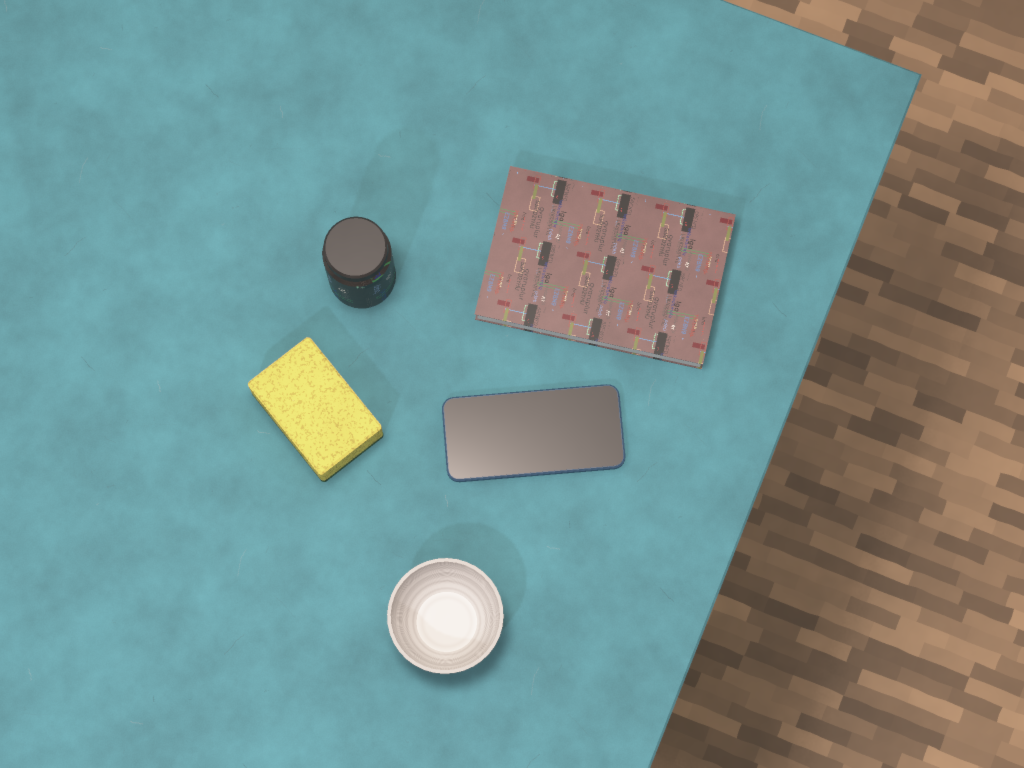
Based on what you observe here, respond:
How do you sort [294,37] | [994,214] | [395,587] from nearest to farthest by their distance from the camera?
[395,587] → [294,37] → [994,214]

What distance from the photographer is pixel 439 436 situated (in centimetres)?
240.5

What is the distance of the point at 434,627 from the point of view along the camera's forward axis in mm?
2361

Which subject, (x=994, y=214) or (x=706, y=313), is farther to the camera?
(x=994, y=214)

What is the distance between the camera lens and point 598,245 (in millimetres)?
2425

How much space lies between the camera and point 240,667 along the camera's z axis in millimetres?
2359

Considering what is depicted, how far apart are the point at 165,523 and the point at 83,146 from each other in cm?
36.3

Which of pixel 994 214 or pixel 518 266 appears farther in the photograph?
pixel 994 214

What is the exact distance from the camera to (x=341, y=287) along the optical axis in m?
2.371

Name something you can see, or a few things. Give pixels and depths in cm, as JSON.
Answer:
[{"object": "book", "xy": [605, 267], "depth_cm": 242.0}, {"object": "jar", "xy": [359, 262], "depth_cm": 234.0}]

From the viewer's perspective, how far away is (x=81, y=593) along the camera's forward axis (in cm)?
237.6

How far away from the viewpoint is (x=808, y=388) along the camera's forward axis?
3247 mm

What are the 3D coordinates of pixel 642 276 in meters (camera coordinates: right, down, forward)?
(0.118, -0.097, 2.418)

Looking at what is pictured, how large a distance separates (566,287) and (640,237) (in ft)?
0.268

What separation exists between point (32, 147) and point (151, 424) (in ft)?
0.942

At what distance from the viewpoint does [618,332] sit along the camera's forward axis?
7.893ft

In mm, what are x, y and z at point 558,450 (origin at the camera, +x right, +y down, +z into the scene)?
(41, 59, 2393)

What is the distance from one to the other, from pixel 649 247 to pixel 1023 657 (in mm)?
992
